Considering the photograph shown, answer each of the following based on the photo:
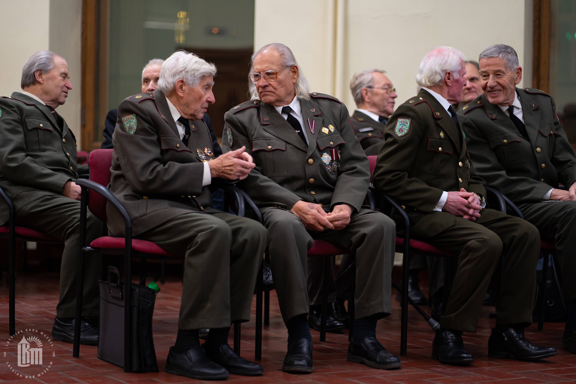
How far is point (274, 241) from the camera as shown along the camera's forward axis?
5262 millimetres

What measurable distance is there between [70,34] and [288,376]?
7236mm

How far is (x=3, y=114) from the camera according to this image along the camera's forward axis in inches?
265

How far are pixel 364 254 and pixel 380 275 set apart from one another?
0.42ft

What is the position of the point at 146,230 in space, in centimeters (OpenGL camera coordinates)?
(-58, -16, -515)

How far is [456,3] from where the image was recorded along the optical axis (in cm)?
1025

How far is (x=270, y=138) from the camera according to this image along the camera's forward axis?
19.6ft

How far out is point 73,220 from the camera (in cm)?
618

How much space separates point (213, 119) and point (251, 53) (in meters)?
0.70

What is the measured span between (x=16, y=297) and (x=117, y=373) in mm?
3969

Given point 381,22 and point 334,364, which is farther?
point 381,22

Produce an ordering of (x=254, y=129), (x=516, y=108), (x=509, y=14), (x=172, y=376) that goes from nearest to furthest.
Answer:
(x=172, y=376) → (x=254, y=129) → (x=516, y=108) → (x=509, y=14)

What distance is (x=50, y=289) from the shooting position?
9.49 m

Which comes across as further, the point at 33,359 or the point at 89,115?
the point at 89,115

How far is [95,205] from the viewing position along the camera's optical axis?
5500mm

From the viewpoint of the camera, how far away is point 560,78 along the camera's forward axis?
10.4 meters

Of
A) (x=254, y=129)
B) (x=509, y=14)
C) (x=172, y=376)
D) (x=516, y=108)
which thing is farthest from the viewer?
(x=509, y=14)

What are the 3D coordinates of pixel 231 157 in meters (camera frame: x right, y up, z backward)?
(-0.24, 0.15, -5.39)

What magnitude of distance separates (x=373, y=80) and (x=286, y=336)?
338 centimetres

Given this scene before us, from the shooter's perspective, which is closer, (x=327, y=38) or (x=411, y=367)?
(x=411, y=367)

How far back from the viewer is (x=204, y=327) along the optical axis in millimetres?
4797

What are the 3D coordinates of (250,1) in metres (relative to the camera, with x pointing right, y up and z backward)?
(-0.35, 1.76, -11.68)

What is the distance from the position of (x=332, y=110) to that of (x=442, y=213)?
0.81 m
